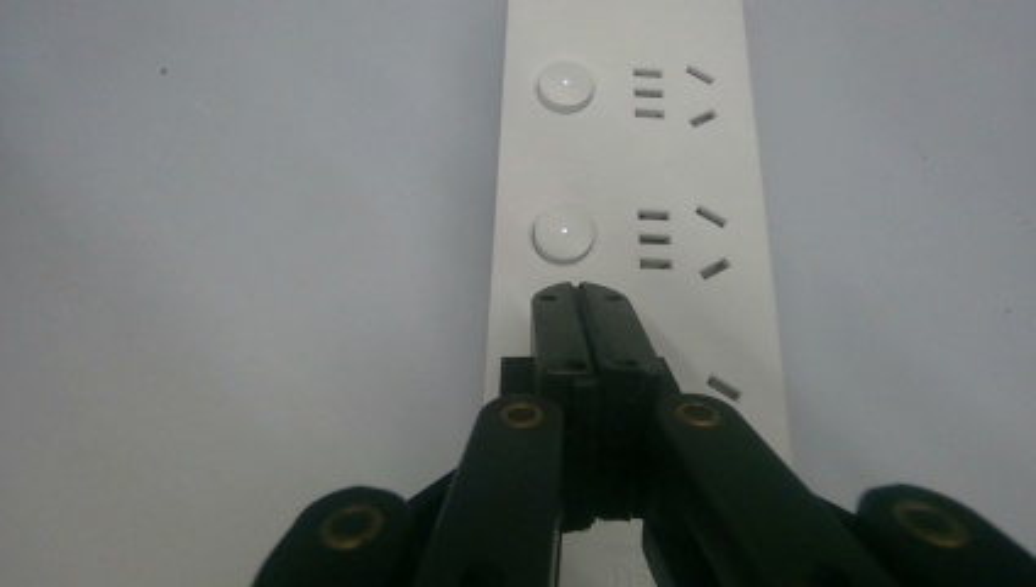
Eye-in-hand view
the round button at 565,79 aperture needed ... 1.5 centimetres.
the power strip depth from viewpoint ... 13.7 centimetres.
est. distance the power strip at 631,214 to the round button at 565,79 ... 4.3 centimetres.
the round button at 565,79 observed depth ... 14.8 centimetres.
